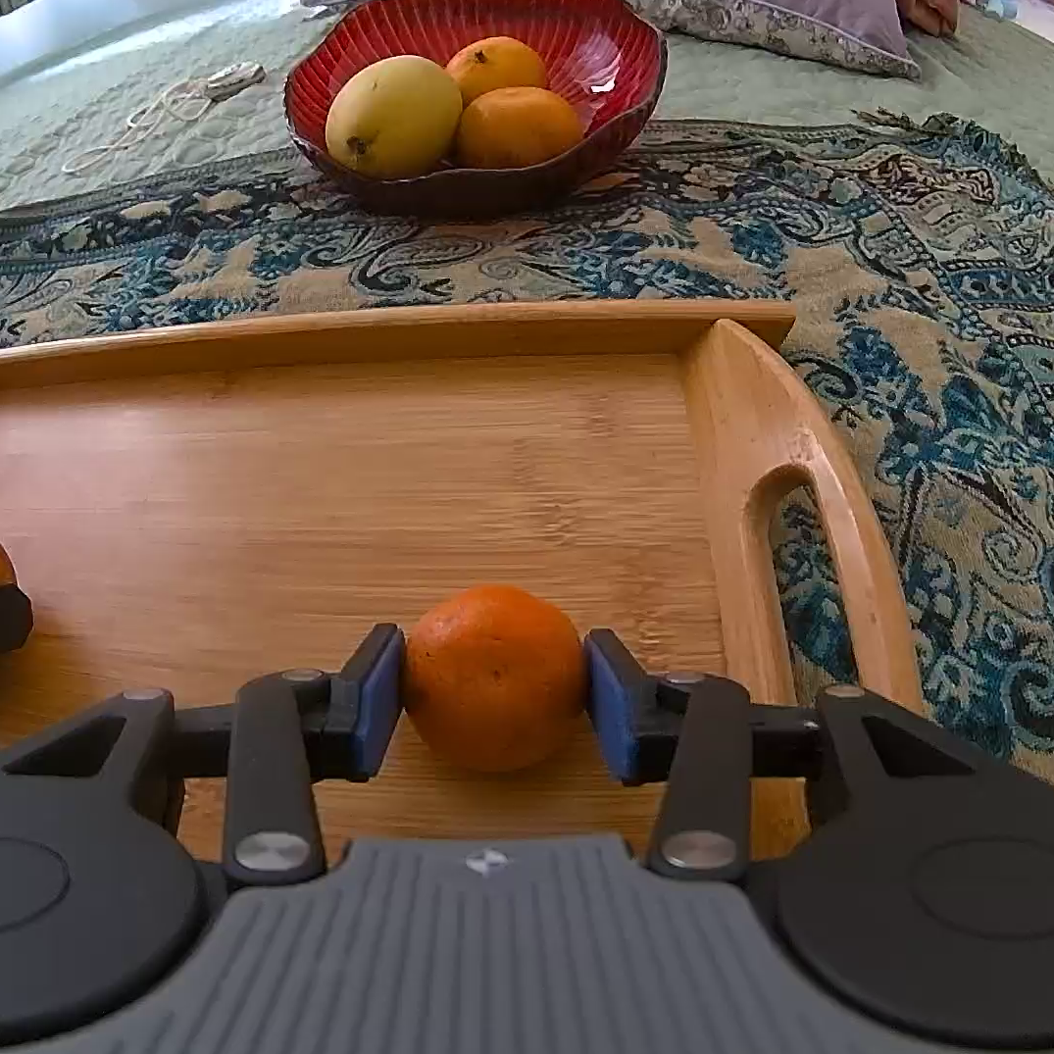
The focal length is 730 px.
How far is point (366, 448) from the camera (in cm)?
23.6
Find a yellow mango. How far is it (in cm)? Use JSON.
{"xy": [391, 116], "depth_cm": 33.5}
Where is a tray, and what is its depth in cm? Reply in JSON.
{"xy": [362, 326], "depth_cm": 25.5}
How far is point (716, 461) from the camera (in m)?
0.210
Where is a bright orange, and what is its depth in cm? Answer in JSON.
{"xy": [494, 689], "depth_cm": 12.3}
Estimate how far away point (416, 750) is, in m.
0.165
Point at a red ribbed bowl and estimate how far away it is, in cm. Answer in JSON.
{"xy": [597, 37], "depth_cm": 37.9}
